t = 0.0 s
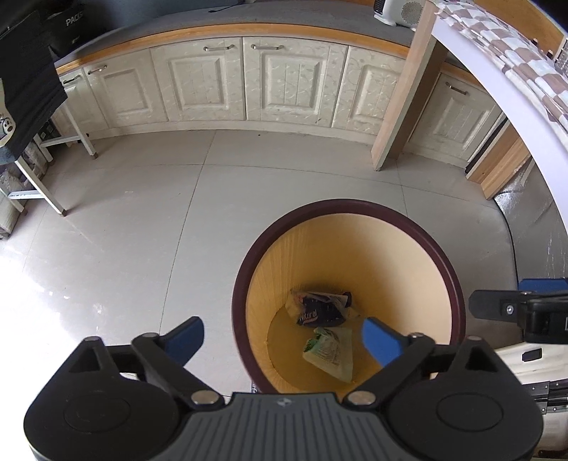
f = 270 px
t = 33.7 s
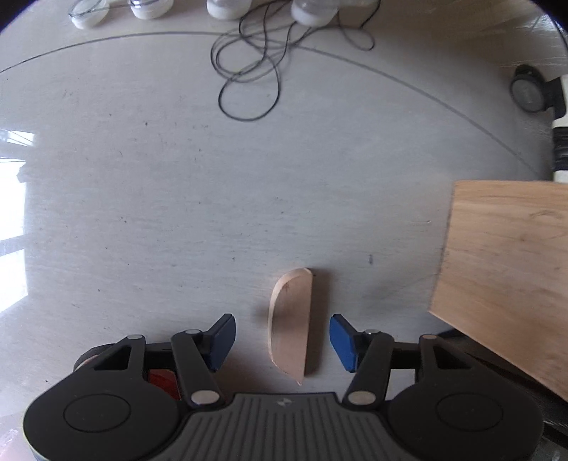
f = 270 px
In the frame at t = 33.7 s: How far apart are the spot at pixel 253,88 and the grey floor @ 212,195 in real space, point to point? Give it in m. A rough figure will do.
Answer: Approx. 0.08 m.
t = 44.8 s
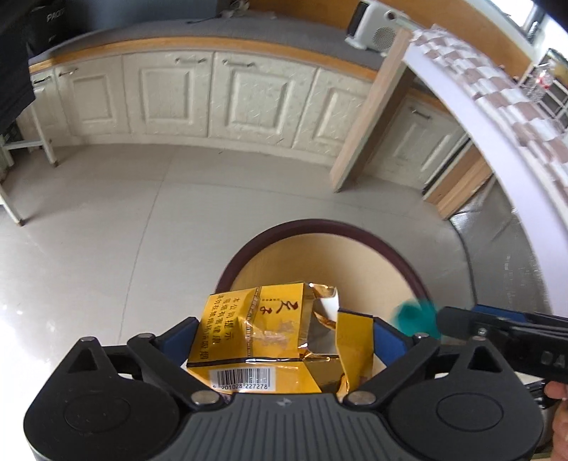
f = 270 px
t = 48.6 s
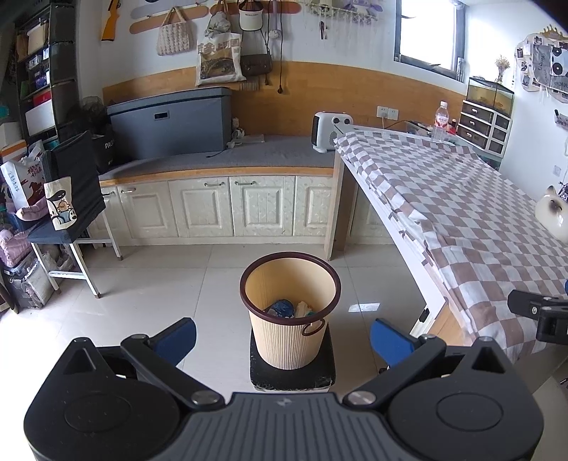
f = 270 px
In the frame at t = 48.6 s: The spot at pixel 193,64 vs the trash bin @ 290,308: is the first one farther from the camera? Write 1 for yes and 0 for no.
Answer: 1
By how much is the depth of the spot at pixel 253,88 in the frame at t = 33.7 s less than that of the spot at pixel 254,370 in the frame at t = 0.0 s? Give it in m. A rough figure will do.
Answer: 0.07 m.
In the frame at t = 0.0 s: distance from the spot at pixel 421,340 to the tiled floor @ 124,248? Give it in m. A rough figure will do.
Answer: Approx. 0.92 m.
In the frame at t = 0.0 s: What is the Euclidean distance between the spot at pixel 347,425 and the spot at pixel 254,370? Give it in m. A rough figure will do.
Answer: Approx. 0.18 m.
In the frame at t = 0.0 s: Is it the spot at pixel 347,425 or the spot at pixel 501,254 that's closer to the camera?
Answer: The spot at pixel 347,425.
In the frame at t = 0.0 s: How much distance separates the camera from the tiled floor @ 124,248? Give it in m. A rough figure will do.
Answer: Approx. 0.79 m.
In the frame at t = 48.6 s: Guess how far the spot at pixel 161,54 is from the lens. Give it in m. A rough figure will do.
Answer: Approx. 1.23 m.
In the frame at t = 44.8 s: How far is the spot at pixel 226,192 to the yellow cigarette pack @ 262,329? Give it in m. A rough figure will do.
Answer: Approx. 0.87 m.
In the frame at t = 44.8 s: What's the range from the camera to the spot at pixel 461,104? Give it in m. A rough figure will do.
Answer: Approx. 0.33 m.
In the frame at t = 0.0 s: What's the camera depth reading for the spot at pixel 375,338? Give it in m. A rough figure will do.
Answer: Approx. 0.13 m.
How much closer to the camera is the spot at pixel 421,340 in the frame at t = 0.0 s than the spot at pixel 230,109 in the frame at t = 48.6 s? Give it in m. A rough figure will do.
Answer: 1.37 m.
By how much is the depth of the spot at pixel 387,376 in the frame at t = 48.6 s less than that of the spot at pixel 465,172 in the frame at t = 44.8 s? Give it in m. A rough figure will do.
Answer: 0.90 m.
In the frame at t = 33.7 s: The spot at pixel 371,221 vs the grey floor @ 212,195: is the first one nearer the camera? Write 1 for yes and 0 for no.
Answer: 0
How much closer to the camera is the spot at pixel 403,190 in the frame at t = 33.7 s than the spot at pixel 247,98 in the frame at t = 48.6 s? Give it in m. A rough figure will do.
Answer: 1.32 m.
